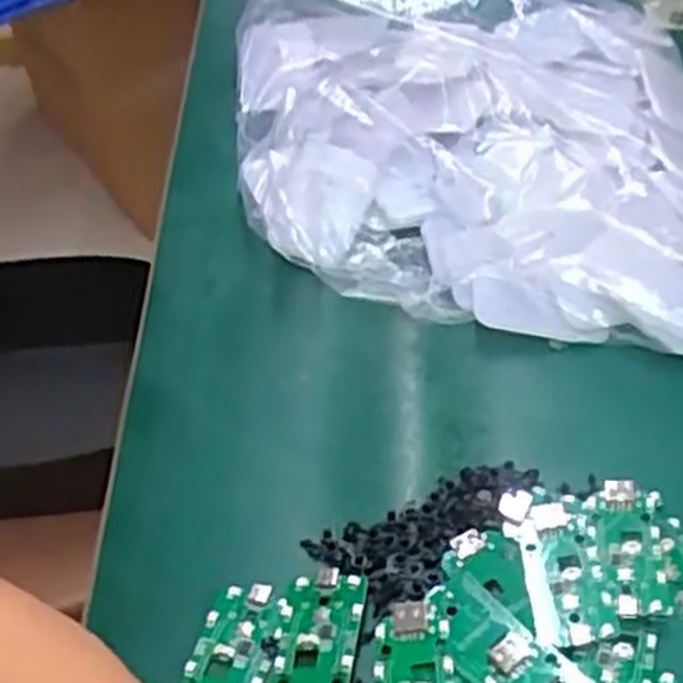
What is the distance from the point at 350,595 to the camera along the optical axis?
0.375 meters

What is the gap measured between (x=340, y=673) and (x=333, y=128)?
30.5cm

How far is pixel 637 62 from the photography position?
0.580 m

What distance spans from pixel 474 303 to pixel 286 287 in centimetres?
10.1

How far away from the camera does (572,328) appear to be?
0.469 m

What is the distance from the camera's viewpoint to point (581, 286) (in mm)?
447

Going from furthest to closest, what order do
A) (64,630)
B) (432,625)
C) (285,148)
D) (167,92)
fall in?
(167,92) > (285,148) > (432,625) > (64,630)

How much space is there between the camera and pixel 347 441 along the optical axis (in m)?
0.447

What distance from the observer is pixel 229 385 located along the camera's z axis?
485 mm

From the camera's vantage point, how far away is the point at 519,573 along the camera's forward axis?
1.242 feet

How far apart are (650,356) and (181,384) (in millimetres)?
228

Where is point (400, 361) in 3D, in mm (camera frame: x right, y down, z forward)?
(29, 10, 472)

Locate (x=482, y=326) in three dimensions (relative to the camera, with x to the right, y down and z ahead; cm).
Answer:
(6.9, -0.7, 47.8)

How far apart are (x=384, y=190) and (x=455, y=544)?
23.1 cm

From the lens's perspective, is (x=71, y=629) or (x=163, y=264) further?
(x=163, y=264)

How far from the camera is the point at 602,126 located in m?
0.535

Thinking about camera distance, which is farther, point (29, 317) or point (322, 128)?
point (29, 317)

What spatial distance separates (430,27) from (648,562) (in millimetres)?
364

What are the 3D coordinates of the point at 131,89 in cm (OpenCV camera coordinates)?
(-29.3, -35.4, 151.9)

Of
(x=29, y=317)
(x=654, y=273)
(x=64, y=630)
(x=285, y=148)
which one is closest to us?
(x=64, y=630)

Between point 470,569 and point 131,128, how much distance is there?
4.211 feet

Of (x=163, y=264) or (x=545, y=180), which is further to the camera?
(x=163, y=264)

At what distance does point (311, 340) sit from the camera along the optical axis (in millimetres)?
495
